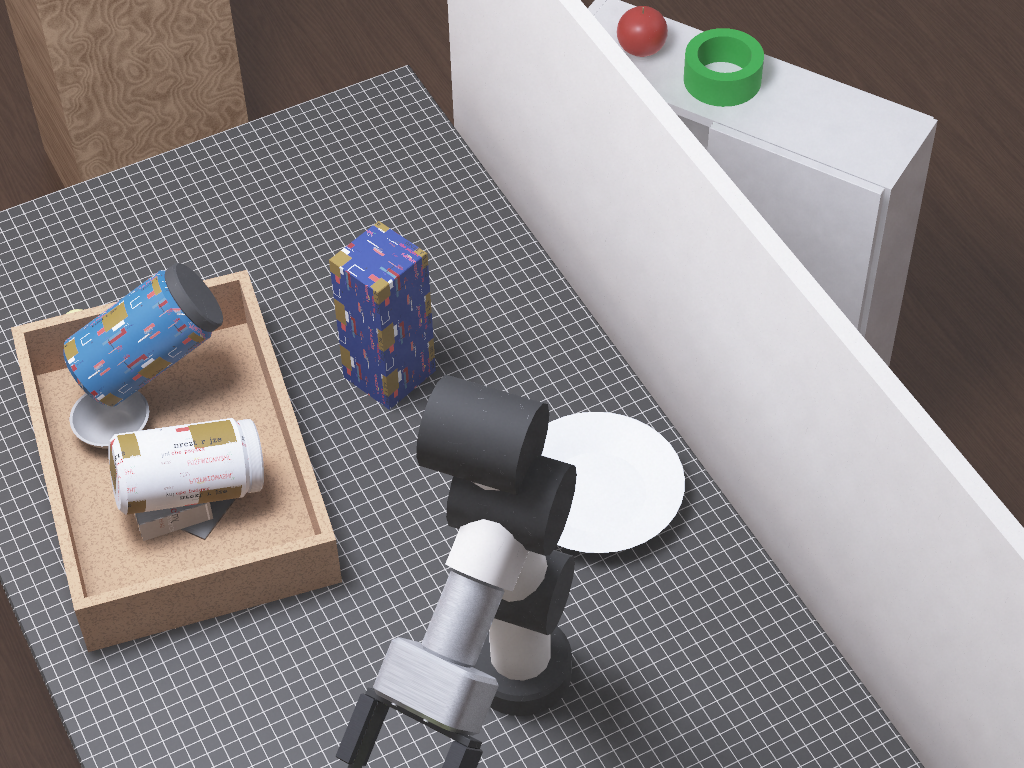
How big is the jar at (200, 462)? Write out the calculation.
Real span ≈ 15.0 cm
Edge pixels: (111, 475), (261, 454)
Apparent span = √((261 - 111)² + (475 - 454)²) = 151 px
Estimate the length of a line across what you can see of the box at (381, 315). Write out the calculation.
Real span ≈ 9.9 cm
Edge pixels: (337, 321), (430, 309)
Apparent span = √((430 - 337)² + (321 - 309)²) = 94 px
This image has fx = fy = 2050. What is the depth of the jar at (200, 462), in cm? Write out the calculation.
Depth = focal length × real span / apparent span = 2050 × 15.0 / 151 = 203.6 cm
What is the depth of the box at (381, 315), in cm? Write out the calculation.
Depth = focal length × real span / apparent span = 2050 × 9.9 / 94 = 215.9 cm
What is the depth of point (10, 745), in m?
3.003
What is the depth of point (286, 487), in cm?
214.7
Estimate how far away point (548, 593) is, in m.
1.834
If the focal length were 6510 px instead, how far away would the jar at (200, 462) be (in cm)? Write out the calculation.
Depth = focal length × real span / apparent span = 6510 × 15.0 / 151 = 646.7 cm
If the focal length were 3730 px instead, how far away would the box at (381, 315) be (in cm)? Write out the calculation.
Depth = focal length × real span / apparent span = 3730 × 9.9 / 94 = 392.8 cm
